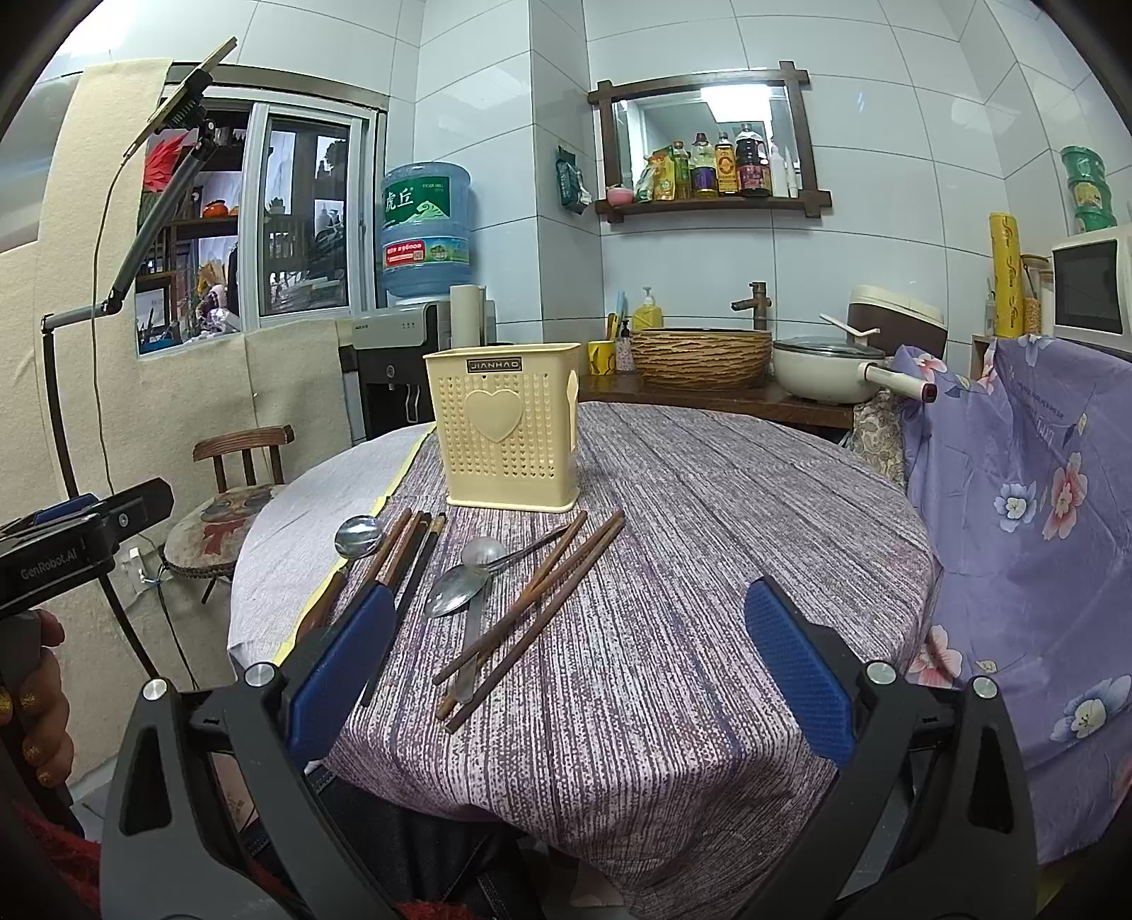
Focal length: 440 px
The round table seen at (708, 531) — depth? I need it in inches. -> Approximately 14 in.
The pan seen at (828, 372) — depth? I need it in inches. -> Approximately 30 in.
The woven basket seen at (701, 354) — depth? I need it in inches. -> Approximately 37 in.
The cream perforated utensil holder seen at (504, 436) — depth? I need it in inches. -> Approximately 16 in.
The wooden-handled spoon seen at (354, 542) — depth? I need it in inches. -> Approximately 13 in.
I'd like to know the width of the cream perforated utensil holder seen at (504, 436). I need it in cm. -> Approximately 13 cm.
